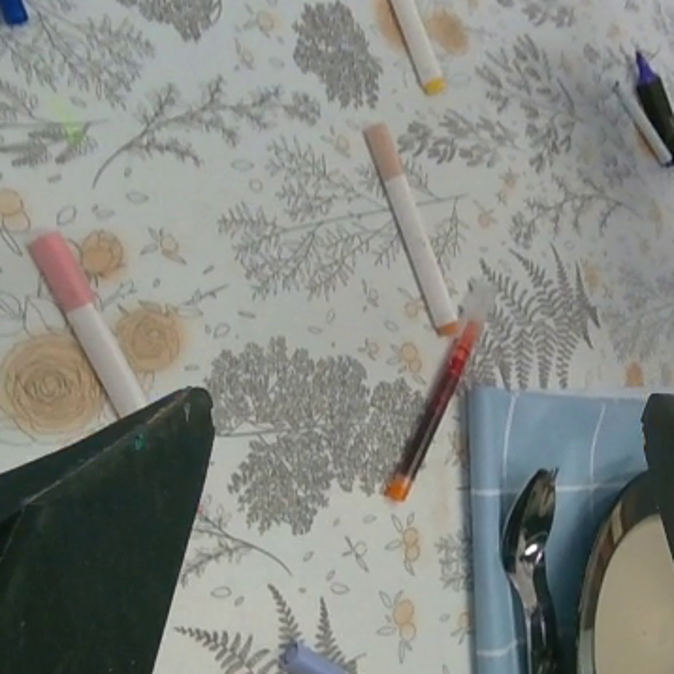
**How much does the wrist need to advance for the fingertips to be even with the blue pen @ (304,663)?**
Estimated 0.6 cm.

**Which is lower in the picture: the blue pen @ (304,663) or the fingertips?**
In the picture, the blue pen @ (304,663) appears lower than the fingertips.

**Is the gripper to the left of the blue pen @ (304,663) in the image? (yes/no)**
no

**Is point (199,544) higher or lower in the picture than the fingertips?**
In the picture, point (199,544) appears lower than the fingertips.

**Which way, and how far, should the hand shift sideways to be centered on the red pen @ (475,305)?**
2.5 cm to the right or so.

